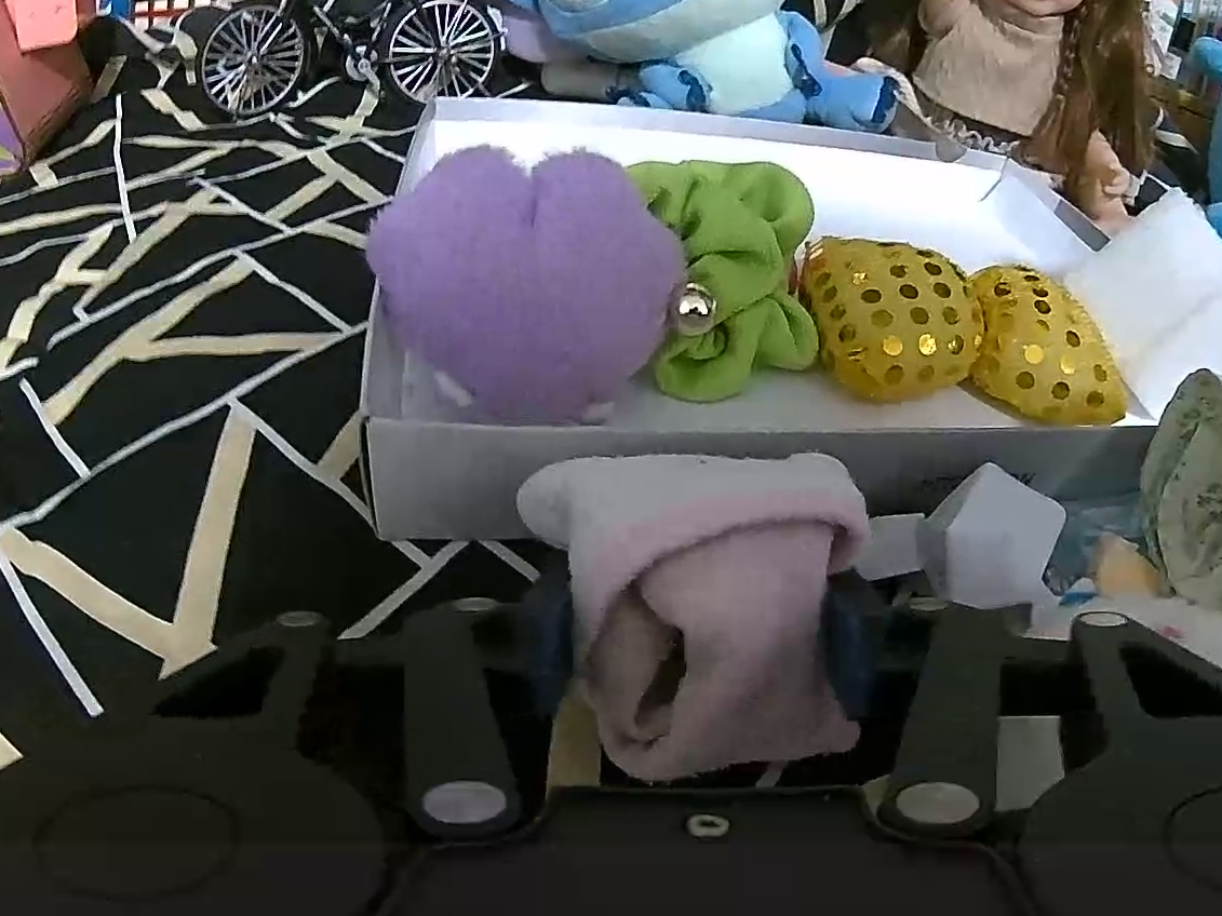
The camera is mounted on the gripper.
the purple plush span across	7.3 centimeters
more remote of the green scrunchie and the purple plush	the green scrunchie
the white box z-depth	13.9 centimeters
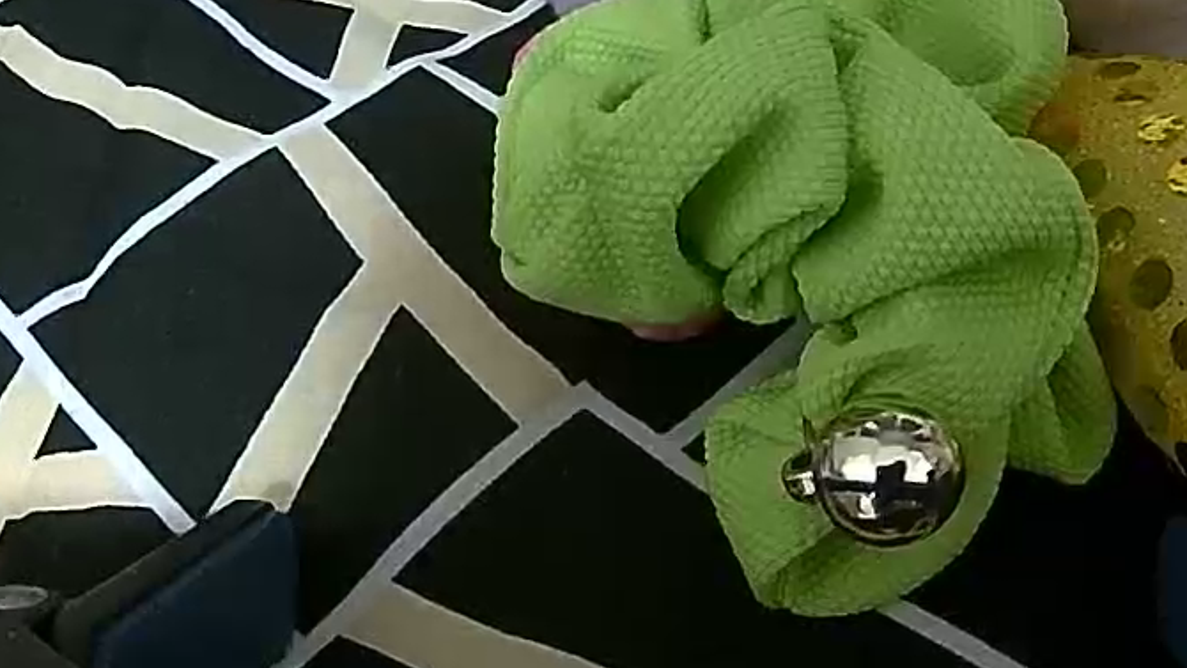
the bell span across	1.5 centimeters
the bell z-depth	12.3 centimeters
